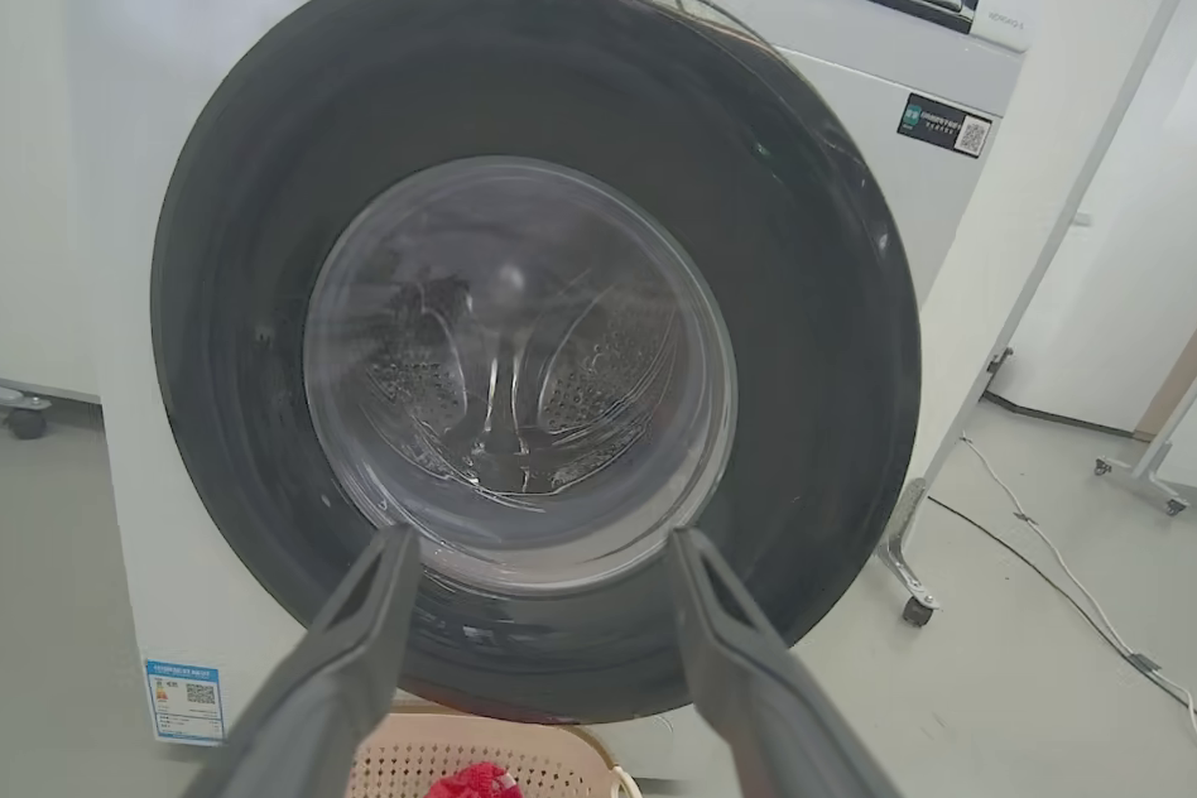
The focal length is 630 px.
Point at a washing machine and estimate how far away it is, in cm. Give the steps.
Location: (515, 244)
Edge pixels: (101, 388), (918, 388)
Size in pixels = 918 − 101 = 817 px
Actual size ≈ 52.5 cm
Depth = focal length × actual size / size in pixels = 630 × 52.5 / 817 = 40.5 cm
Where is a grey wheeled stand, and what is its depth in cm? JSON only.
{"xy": [924, 607], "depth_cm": 110.6}
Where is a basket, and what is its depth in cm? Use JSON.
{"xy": [426, 743], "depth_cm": 56.5}
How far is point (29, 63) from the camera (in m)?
0.775
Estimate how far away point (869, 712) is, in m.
0.883
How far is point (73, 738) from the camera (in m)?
0.603
